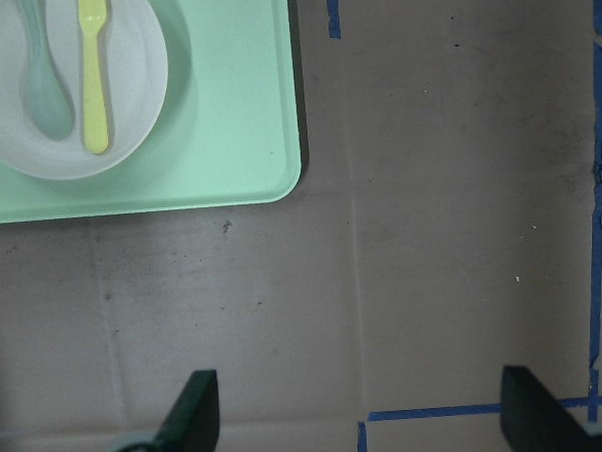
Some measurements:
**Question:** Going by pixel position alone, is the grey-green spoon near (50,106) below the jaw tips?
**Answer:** No.

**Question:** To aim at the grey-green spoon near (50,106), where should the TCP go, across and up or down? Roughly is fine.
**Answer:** Left by 0.26 metres, up by 0.13 metres.

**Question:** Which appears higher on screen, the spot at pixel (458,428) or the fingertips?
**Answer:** The fingertips.

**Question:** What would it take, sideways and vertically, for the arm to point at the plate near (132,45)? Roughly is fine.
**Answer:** Left by 0.18 metres, up by 0.18 metres.

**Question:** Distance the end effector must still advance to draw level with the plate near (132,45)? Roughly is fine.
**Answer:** 0.27 metres.

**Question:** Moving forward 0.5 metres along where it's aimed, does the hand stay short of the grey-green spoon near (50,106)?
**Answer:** No.

